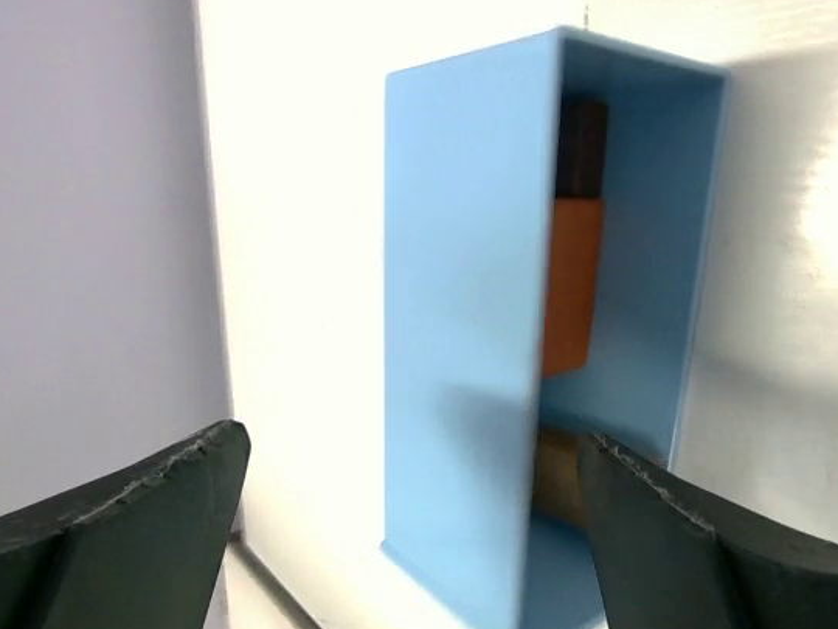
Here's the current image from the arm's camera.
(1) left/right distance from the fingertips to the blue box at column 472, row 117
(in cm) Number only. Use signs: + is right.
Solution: 1.6
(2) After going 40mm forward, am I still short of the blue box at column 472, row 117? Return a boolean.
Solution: true
